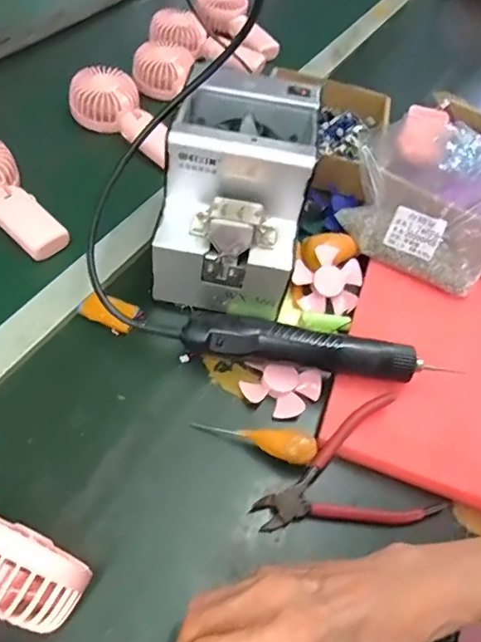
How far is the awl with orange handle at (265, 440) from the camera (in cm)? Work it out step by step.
Edges: (191, 423), (306, 465)
Real span ≈ 10.2 cm
Apparent span = √((306 - 191)² + (465 - 423)²) = 122 px
Focal length ≈ 500 px
Depth = focal length · real span / apparent span = 500 · 10.2 / 122 = 41.8 cm
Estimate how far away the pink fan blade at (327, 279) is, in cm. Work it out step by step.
Edges: (327, 244), (327, 313)
Real span ≈ 7.1 cm
Apparent span = 313 - 244 = 69 px
Depth = focal length · real span / apparent span = 500 · 7.1 / 69 = 51.4 cm
